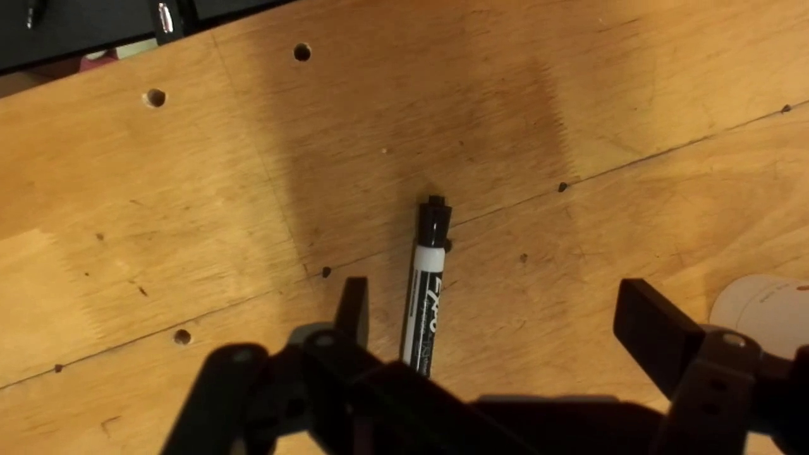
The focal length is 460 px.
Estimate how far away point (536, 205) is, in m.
0.274
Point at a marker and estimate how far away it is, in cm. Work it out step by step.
Pixel: (428, 290)
Edge pixels: (409, 283), (441, 287)
Span in the image = √((441 - 409)² + (287 - 283)²) = 32 px
True span ≈ 1.8 cm
Distance = focal length · true span / span in the image = 460 · 1.8 / 32 = 25.9 cm
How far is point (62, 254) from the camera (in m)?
0.252
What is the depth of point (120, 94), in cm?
24.3
